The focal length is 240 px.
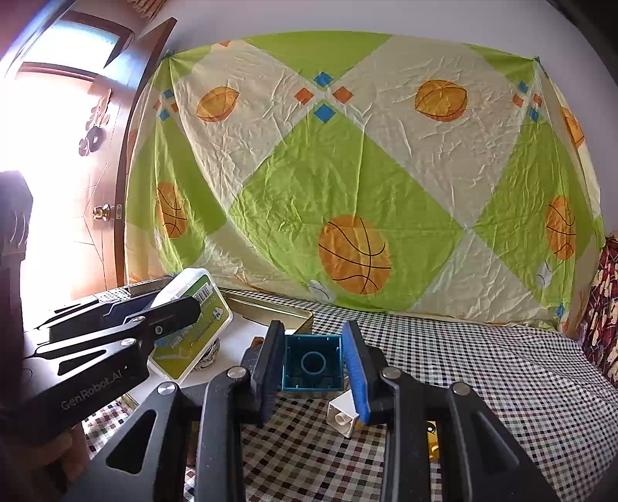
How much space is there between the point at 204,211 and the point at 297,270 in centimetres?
29.5

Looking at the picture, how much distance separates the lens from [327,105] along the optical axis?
438 mm

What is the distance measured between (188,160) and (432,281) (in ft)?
2.257

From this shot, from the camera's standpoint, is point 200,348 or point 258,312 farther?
point 258,312

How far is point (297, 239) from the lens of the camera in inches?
19.80

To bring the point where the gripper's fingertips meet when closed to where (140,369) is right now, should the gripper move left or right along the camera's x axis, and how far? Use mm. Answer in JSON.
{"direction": "left", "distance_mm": 74}

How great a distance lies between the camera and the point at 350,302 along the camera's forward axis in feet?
1.677

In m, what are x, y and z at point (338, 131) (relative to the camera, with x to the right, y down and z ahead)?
(0.057, -0.286, 0.443)

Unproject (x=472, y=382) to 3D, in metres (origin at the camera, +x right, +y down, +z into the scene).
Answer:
(0.227, 0.165, 0.250)

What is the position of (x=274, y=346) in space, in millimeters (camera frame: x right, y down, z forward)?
(-16, 33, 93)

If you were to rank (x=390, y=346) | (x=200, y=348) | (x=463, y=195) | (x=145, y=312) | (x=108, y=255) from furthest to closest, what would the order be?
1. (x=108, y=255)
2. (x=463, y=195)
3. (x=390, y=346)
4. (x=200, y=348)
5. (x=145, y=312)

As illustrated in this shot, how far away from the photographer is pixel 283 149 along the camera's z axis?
476 millimetres

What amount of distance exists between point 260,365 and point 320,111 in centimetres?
52.5

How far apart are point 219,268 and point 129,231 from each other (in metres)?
0.377

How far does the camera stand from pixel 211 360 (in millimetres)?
266

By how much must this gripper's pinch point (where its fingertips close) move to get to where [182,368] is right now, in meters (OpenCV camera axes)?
(-0.089, 0.034, 0.005)

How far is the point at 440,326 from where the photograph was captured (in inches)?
17.30

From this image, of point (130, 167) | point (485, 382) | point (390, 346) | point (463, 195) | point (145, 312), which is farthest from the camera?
point (130, 167)

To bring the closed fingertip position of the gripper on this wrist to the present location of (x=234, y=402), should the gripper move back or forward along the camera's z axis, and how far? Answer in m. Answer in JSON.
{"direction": "back", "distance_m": 0.068}

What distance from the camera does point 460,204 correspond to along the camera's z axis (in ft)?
1.334

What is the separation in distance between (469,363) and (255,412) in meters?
0.380

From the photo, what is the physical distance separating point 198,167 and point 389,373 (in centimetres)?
66.6

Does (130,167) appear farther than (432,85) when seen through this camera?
Yes

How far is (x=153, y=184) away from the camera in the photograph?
22.90 inches

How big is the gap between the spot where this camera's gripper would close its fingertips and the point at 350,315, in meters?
0.382

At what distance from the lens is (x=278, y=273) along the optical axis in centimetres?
55.3
